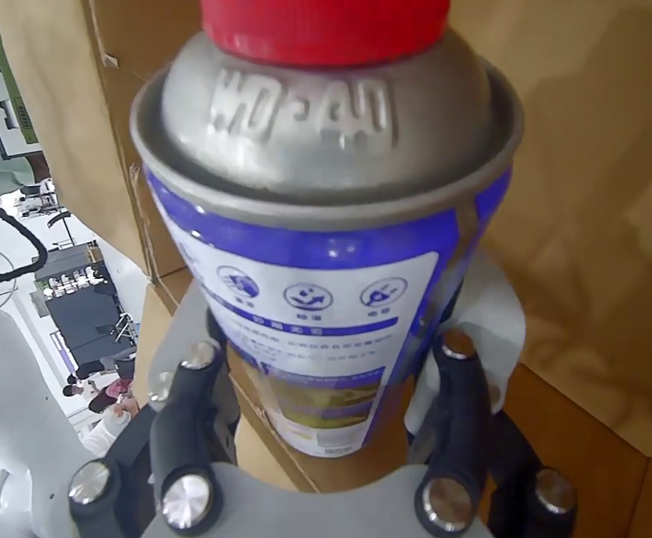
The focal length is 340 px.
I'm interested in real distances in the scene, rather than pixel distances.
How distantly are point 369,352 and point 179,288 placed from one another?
0.622 ft

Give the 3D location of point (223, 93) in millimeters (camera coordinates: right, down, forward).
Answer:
(-16, -26, 51)

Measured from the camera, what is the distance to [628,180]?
0.457 feet

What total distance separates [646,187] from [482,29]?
0.105 m

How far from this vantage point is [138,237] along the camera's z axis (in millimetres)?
221

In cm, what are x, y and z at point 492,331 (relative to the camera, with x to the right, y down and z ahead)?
(4.6, 1.8, 9.3)

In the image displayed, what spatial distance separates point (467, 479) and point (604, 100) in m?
0.162

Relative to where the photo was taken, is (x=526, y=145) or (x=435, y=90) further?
(x=526, y=145)

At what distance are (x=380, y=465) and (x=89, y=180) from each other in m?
0.251

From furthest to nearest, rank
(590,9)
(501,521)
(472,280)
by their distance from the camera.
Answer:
(590,9), (472,280), (501,521)

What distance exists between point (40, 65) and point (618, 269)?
0.333m

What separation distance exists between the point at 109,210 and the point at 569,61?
0.275m

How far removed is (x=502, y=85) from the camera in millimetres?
65

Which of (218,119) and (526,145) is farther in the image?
(526,145)

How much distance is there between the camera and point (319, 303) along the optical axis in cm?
6.1

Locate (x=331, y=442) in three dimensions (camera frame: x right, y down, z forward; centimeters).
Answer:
(0.1, 6.4, 12.4)

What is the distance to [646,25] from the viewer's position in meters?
0.114

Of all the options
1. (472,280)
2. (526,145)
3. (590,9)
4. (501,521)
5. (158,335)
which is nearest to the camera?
(501,521)

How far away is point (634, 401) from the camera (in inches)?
6.68

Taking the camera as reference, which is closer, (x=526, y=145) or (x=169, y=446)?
(x=169, y=446)

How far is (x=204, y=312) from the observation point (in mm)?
104

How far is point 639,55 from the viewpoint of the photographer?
0.120 metres

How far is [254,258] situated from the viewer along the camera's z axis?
0.178 feet
